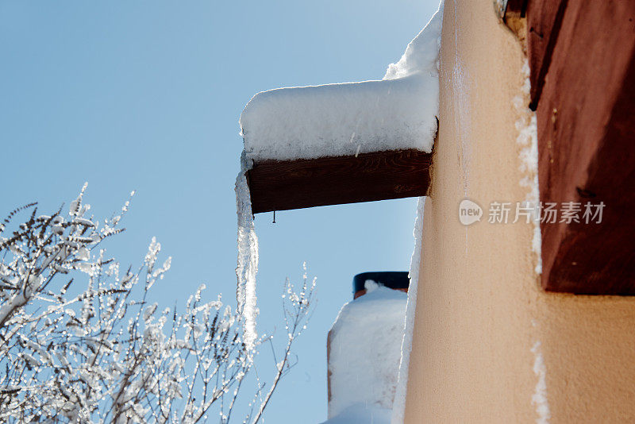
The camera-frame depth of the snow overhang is 1.83 m.
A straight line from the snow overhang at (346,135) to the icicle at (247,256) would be 0.44 m long.
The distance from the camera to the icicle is 2.04 m.
